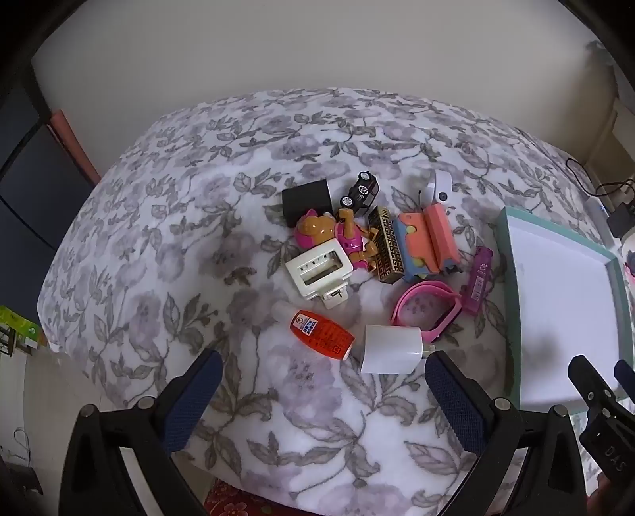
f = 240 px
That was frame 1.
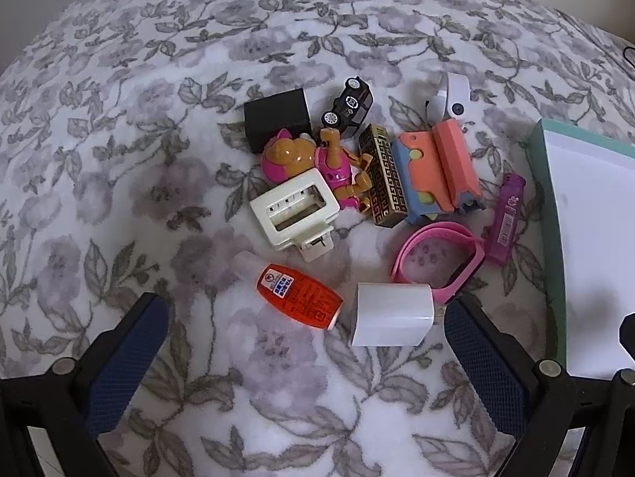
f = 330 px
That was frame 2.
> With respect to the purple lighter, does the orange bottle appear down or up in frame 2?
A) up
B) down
B
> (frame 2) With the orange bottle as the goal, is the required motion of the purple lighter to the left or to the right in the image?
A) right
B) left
B
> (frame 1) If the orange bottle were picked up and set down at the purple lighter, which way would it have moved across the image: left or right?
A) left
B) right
B
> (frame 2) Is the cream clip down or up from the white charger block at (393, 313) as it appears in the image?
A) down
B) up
B
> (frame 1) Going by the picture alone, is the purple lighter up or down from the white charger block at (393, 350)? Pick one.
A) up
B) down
A
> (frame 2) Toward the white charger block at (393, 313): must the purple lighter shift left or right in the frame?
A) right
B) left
B
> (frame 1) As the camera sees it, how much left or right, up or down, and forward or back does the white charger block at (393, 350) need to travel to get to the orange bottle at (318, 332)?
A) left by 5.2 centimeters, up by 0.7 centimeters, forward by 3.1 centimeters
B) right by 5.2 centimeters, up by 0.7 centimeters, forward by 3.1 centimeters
A
